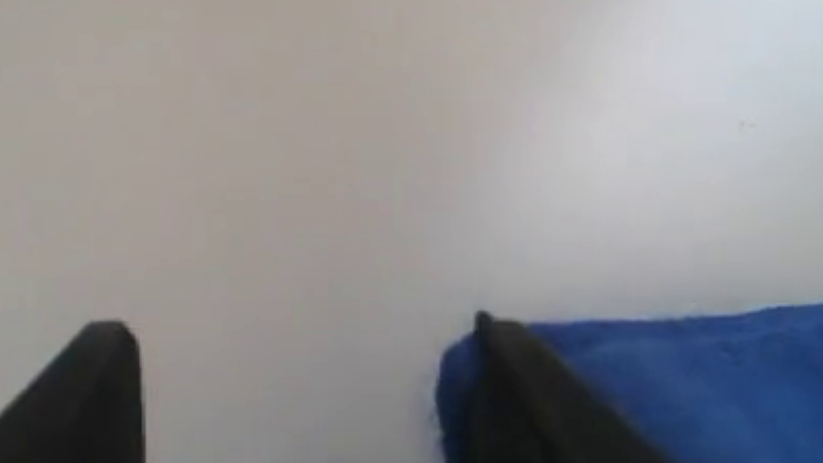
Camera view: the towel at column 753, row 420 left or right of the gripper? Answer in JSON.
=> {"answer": "right"}
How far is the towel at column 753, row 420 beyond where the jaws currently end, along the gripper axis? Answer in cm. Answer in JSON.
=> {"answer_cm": 13.1}
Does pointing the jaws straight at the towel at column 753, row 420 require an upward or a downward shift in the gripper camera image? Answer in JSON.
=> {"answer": "down"}
